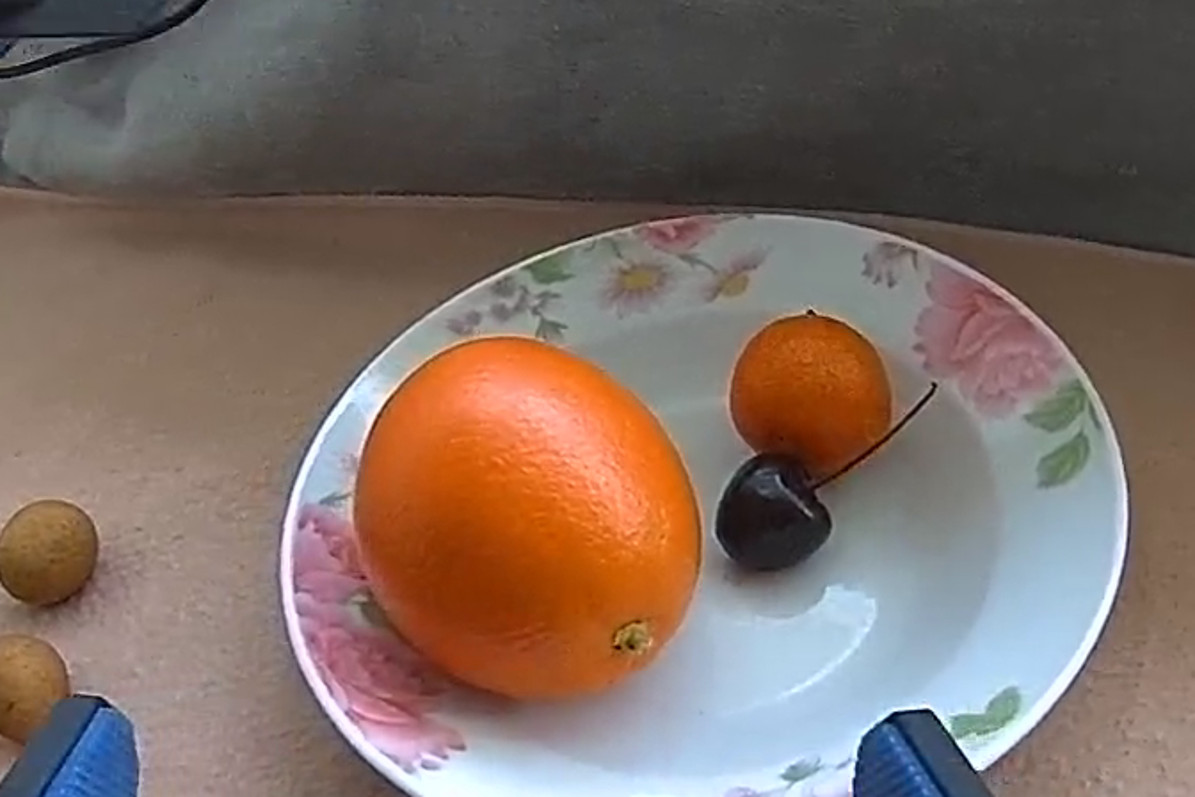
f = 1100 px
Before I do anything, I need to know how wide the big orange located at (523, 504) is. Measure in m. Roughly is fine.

The big orange located at (523, 504): about 0.07 m.

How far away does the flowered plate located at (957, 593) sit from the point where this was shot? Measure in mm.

The flowered plate located at (957, 593) sits about 207 mm away.

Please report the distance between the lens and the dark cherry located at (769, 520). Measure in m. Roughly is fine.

Its depth is about 0.23 m.

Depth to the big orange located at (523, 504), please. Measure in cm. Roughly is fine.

The big orange located at (523, 504) sits about 19 cm away.

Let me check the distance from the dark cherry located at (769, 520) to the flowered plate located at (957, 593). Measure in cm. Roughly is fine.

~4 cm

